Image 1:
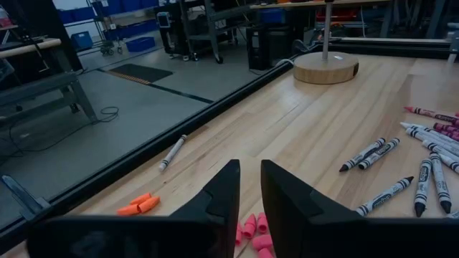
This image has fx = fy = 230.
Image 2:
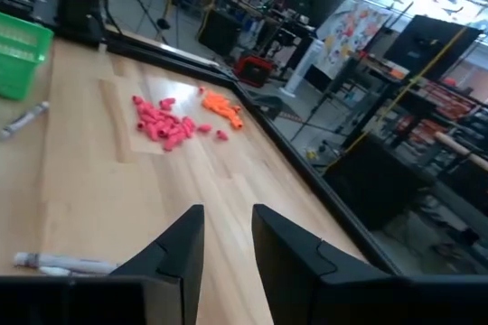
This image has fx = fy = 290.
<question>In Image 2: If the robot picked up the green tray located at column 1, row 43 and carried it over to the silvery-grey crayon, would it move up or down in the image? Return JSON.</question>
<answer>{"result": "down"}</answer>
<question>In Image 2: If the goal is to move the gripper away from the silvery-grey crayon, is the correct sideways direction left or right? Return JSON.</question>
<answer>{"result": "right"}</answer>
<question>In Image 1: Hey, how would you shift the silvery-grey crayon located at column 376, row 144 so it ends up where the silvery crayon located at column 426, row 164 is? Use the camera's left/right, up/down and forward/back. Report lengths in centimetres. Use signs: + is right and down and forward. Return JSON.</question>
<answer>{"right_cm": 3.2, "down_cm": 2.1, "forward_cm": -4.0}</answer>
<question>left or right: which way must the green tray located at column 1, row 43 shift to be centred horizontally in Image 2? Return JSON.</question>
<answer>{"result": "right"}</answer>
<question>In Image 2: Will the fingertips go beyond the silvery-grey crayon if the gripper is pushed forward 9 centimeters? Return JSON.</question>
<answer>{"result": false}</answer>
